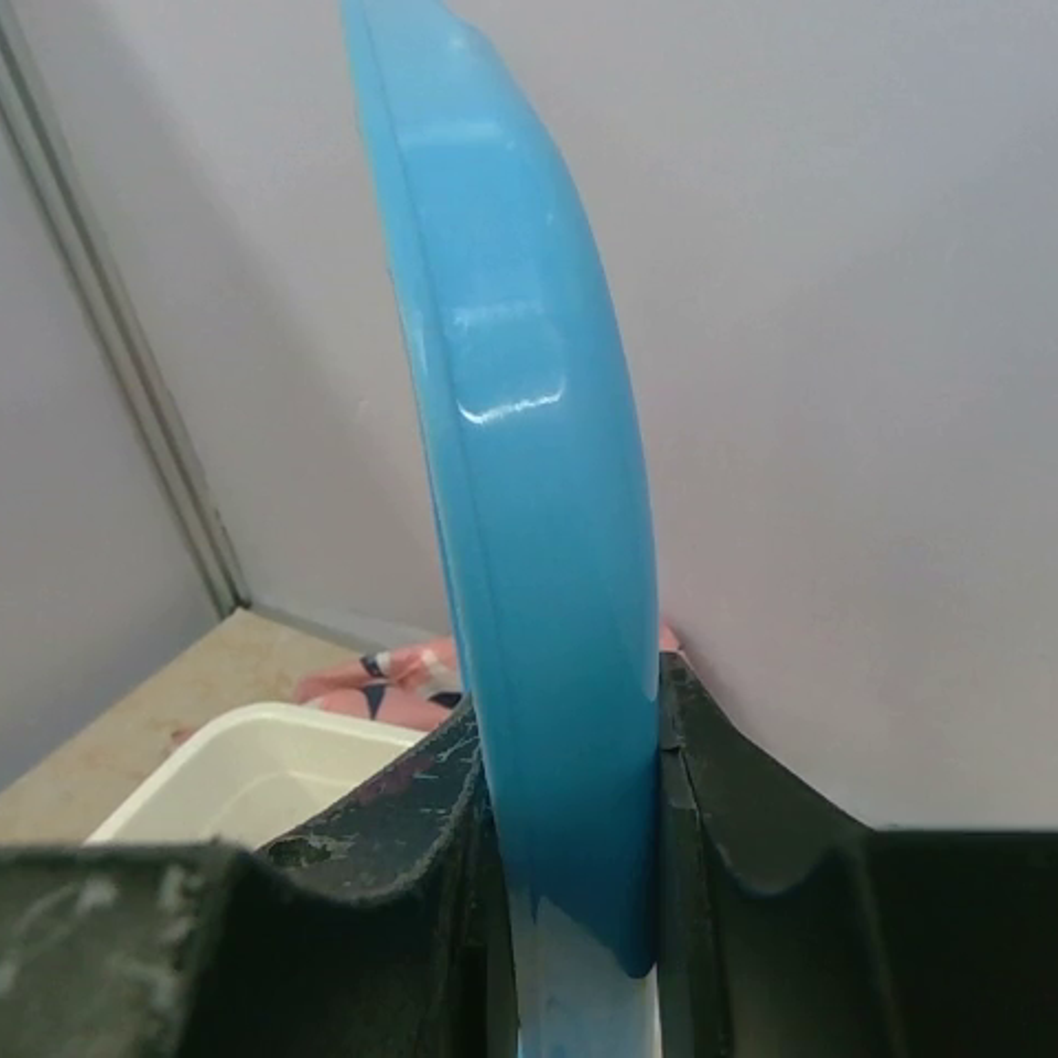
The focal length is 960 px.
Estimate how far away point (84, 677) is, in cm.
89.5
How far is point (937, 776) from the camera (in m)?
0.67
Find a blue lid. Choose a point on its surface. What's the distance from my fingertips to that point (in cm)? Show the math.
Where the fingertips would meet: pixel (599, 667), depth: about 14.9 cm
Blue lid: pixel (497, 274), depth: about 8.6 cm
Forward = object depth - fingertip depth = 8.6 - 14.9 = -6.3 cm
Right of the fingertips: about -0.8 cm
Down from the fingertips: about -4.4 cm
Distance = sqrt(forward^2 + right^2 + down^2) = sqrt((-6.3)^2 + (-0.8)^2 + (-4.4)^2) = 7.7 cm
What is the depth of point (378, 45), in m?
0.10
